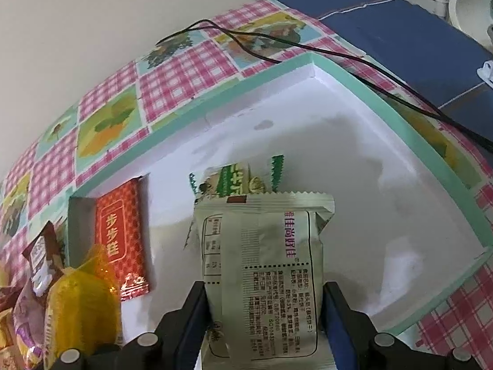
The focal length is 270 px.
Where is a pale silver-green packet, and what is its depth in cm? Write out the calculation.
Pixel: (266, 280)
Endpoints: (205, 289), (325, 282)
Size in the image = sqrt((325 - 205)^2 + (289 - 282)^2) = 120 px
True size: about 5.1 cm
Depth = focal length * true size / size in the image = 270 * 5.1 / 120 = 11.5 cm
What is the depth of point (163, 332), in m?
0.08
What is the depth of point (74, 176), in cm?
29.6
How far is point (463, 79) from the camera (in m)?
0.21
